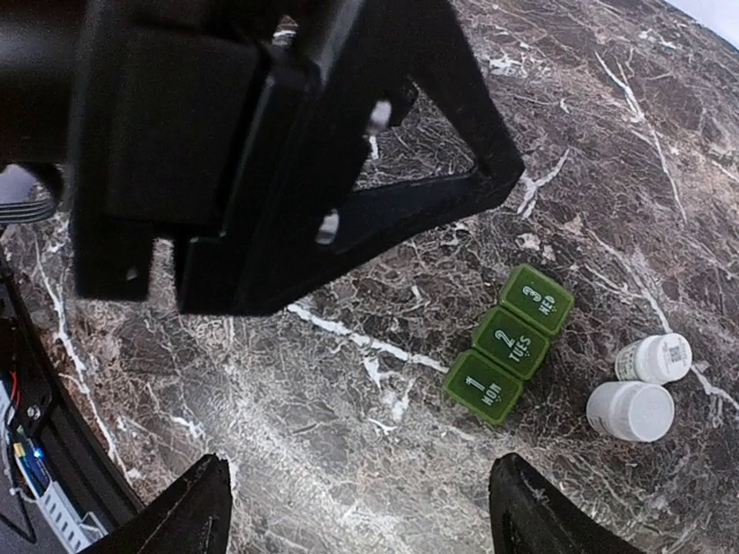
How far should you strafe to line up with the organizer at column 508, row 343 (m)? right: 0.082 m
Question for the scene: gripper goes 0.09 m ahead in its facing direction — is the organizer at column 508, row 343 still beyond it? yes
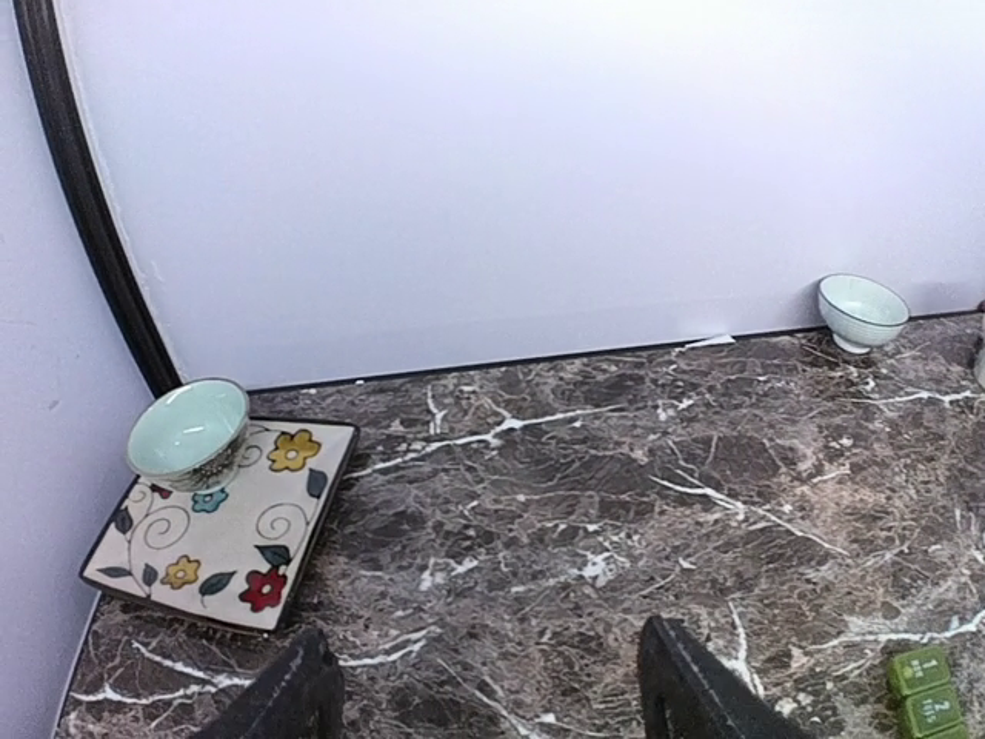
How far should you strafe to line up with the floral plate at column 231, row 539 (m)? left: 0.198 m
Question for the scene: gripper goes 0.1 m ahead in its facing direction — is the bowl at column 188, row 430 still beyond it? yes
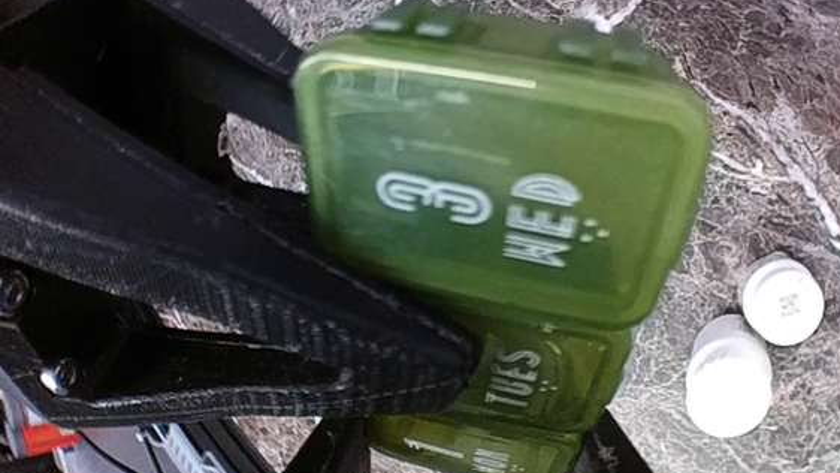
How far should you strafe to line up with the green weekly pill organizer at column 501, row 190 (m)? right: 0.003 m
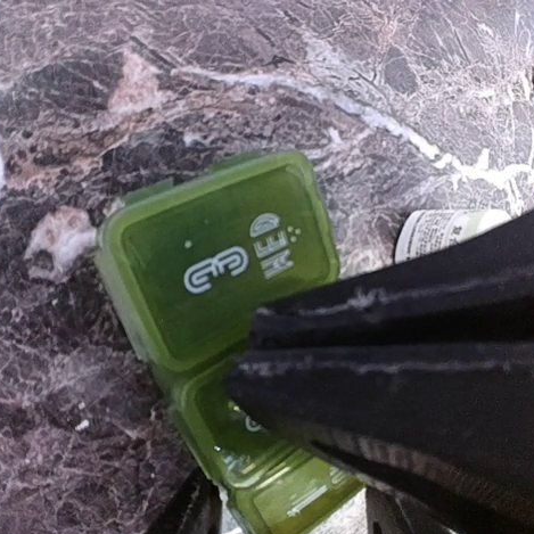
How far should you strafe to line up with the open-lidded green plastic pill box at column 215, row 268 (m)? left: 0.013 m
